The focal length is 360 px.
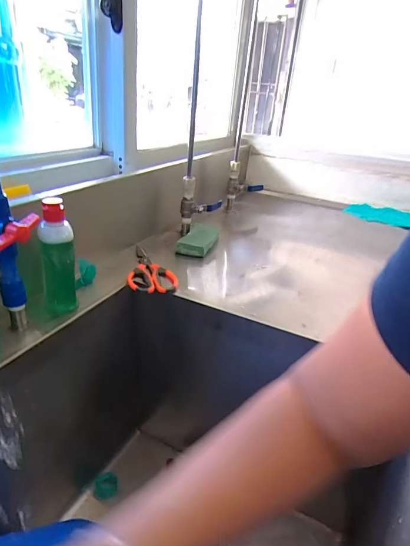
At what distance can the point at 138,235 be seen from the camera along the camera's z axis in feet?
2.664

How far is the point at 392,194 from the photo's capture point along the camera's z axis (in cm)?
114.5

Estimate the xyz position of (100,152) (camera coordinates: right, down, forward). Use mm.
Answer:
(-225, -259, 787)

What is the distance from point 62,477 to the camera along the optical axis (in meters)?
0.687

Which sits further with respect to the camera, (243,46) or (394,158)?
(243,46)

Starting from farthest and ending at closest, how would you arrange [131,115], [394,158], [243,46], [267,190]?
1. [243,46]
2. [267,190]
3. [394,158]
4. [131,115]

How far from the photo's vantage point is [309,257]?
0.818 m

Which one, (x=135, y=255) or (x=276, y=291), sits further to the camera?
(x=135, y=255)

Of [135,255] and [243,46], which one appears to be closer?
[135,255]

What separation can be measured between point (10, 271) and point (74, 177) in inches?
12.31

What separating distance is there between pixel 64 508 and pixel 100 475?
3.11 inches

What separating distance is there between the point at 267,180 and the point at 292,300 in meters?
0.737

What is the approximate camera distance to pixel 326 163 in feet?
3.873

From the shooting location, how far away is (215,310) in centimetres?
58.7

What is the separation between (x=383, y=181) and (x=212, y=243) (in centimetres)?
66.9

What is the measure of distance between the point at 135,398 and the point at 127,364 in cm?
8.7

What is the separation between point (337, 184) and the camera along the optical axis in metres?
1.190

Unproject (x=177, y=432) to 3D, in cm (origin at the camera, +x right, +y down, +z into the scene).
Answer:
(-6.0, 34.9, 77.9)

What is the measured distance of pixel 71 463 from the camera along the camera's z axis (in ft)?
2.323

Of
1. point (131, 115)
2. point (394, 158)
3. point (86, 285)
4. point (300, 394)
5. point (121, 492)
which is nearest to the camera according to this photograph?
point (300, 394)

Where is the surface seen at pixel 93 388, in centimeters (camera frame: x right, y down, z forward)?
(-25.1, 26.2, 80.6)

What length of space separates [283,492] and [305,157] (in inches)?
44.20

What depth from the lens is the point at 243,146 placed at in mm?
1275
